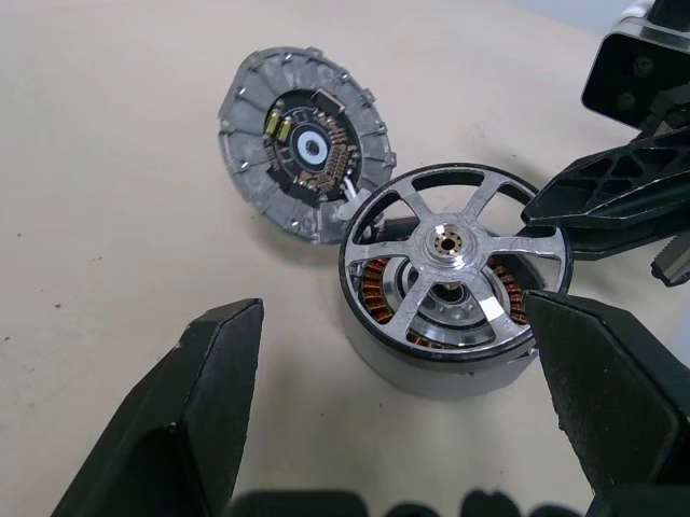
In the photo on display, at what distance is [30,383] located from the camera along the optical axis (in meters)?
0.150

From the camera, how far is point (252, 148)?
0.158m

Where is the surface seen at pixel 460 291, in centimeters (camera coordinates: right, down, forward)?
(4.3, 1.0, 15.4)

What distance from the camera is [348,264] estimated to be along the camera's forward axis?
0.539 feet

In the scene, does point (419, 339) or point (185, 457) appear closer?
point (185, 457)

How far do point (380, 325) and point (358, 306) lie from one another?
0.43 inches

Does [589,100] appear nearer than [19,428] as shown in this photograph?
No

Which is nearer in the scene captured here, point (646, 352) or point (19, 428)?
point (646, 352)

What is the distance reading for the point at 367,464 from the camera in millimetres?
148

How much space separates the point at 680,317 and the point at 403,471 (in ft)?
0.539

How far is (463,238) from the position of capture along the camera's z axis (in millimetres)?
156

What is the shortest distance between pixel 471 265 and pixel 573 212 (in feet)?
0.122

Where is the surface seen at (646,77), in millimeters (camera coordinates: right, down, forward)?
(133, -82, 181)

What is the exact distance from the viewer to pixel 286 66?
17.0cm

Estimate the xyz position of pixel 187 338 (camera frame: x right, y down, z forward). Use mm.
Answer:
(-28, 14, 77)

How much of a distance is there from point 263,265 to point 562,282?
0.425ft

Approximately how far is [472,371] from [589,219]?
0.209 feet

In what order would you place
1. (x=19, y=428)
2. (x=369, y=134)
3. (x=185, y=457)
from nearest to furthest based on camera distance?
(x=185, y=457) < (x=19, y=428) < (x=369, y=134)

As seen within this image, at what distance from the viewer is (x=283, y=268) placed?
0.206 meters

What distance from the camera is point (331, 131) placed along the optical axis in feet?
0.603

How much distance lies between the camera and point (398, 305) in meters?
0.156

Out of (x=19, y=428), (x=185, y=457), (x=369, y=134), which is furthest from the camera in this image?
(x=369, y=134)
